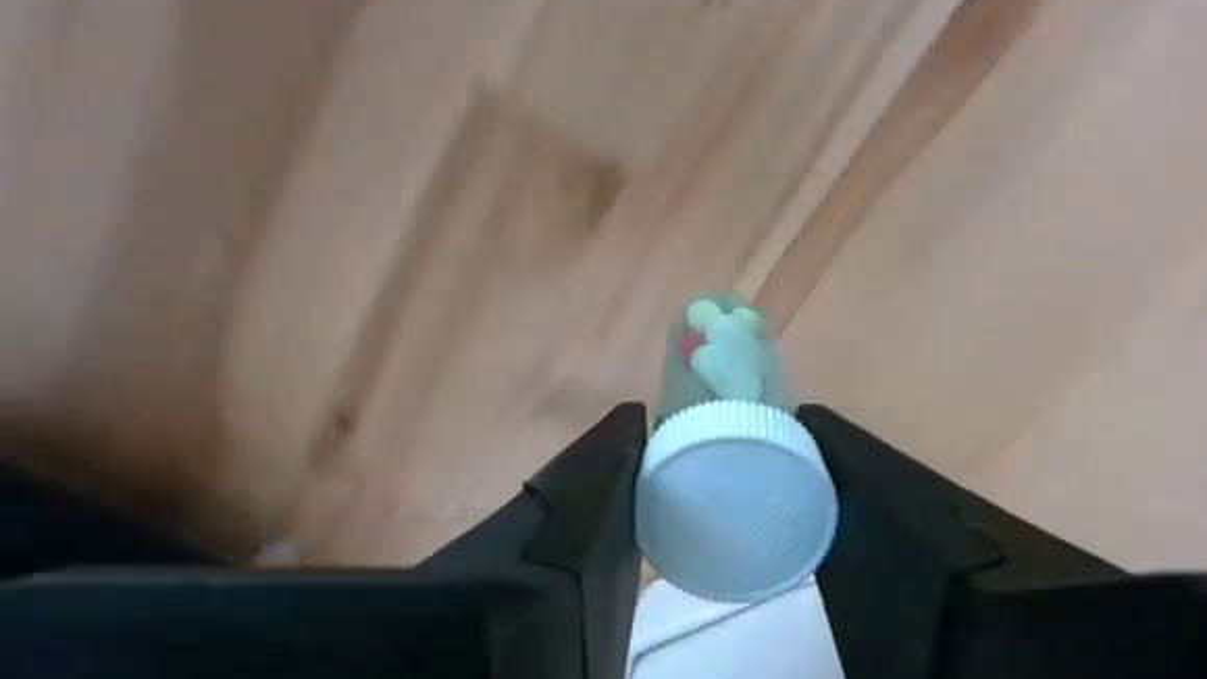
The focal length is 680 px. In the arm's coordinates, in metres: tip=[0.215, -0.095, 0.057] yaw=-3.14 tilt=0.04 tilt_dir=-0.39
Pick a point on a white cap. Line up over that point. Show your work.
White cap: pixel (733, 503)
Where the gripper would land: (732, 437)
Error right in the image ≈ -0.001 m
Error up in the image ≈ 0.007 m (measured parallel to the ground, though from here the point appears below the landing spot)
Image right, in the arm's axes = (cos(yaw), sin(yaw)) = (cos(-3.14), sin(-3.14)) = (-1.000, -0.002)
Image up, in the arm's axes = (-sin(yaw), cos(yaw)) = (0.002, -1.000)
Move = error right × image right + error up × image up = -0.001 × (-1.000, -0.002) + 0.007 × (0.002, -1.000) = (0.001, -0.007) m
Goal = tip + move = (0.215, -0.095) + (0.001, -0.007) = (0.216, -0.102) m
Distance to move = √(0.001² + (-0.007)²) = 0.007 m
Lined up already (within 0.02 m)? 0.007 < 0.02, so yes
